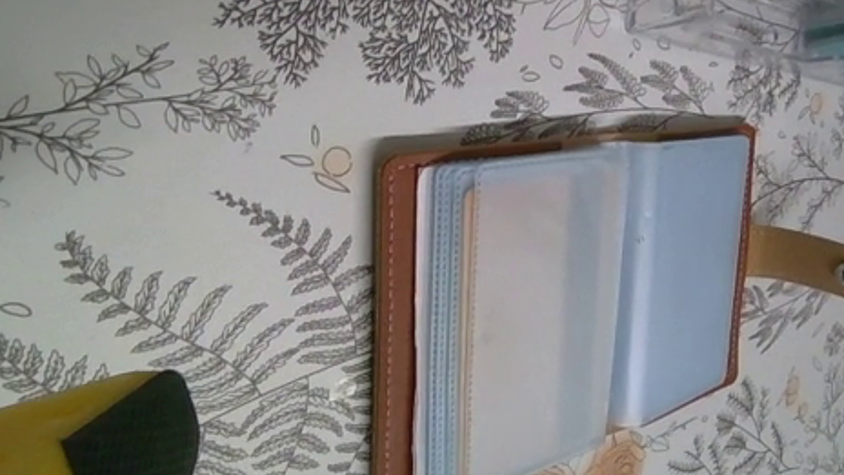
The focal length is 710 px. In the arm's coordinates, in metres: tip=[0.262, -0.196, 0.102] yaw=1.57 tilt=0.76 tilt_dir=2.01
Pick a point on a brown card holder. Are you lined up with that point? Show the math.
Brown card holder: at (797, 257)
Where the gripper would land if lowered straight down: (279, 249)
Gap right in the image ≈ 0.195 m
Gap up in the image ≈ -0.042 m
Image right, in the arm's axes = (cos(yaw), sin(yaw)) = (cos(1.57), sin(1.57)) = (0.001, 1.000)
Image up, in the arm's axes = (-sin(yaw), cos(yaw)) = (-1.000, 0.001)
Move = gap right × image right + gap up × image up = 0.195 × (0.001, 1.000) + (-0.042) × (-1.000, 0.001) = (0.042, 0.195) m
New position = tip + move = (0.262, -0.196) + (0.042, 0.195) = (0.304, -0.001) m
Distance to move = √(0.042² + 0.195²) = 0.199 m
Lined up (within 0.02 m)? 0.199 ≥ 0.02, so no
